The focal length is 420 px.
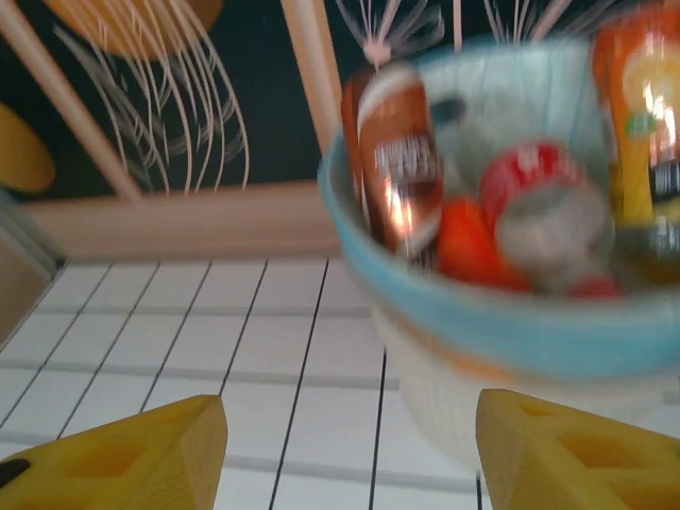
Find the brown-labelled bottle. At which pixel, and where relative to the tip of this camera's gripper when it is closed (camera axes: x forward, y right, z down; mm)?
[398, 159], offset (157, 33, -94)

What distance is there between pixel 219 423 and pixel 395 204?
7.23 inches

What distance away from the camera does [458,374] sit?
23.9 cm

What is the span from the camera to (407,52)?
440 millimetres

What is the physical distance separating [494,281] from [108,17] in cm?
49.5

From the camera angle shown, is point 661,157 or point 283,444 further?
point 283,444

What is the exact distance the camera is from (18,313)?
74.2cm

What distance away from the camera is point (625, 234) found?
0.268 meters

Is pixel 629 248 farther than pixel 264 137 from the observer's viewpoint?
No

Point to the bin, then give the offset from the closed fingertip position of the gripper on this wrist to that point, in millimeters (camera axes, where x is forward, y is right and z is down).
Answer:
(499, 319), offset (89, 68, -8)

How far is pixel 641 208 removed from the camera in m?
0.258

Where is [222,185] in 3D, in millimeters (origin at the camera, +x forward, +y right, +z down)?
(616, -172, -109)

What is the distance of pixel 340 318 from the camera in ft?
1.833

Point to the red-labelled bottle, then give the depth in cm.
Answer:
(537, 191), 23.1 cm

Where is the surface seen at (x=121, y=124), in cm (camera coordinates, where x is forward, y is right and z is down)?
(56.6, -29.6, -18.3)

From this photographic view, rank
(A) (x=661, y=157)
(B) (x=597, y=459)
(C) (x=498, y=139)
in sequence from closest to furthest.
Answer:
(B) (x=597, y=459) → (A) (x=661, y=157) → (C) (x=498, y=139)

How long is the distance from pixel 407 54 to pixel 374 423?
1.297ft

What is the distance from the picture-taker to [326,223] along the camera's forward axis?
2.093 feet

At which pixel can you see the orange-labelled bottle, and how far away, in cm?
[638,106], 24.8 cm

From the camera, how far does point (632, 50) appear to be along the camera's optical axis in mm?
244

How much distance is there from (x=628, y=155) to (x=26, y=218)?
0.882m
